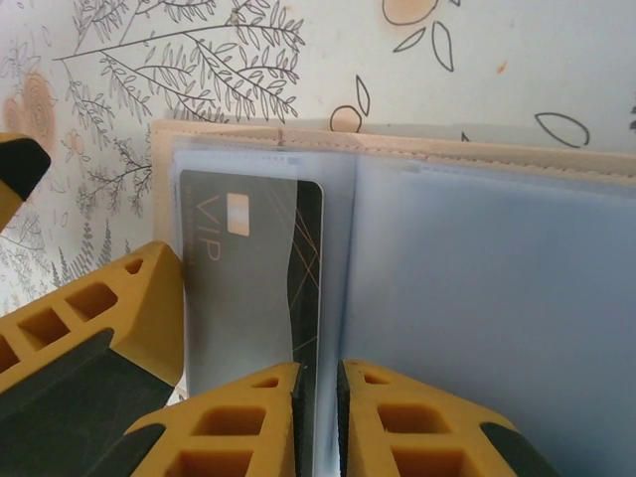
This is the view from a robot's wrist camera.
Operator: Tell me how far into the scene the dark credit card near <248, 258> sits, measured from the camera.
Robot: 10.7 cm
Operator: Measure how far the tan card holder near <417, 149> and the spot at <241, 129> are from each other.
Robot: 5.7 cm
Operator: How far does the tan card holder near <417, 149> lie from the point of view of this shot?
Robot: 8.6 cm
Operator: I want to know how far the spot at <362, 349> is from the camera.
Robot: 10.5 cm
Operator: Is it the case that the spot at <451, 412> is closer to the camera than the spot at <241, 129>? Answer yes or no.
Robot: yes
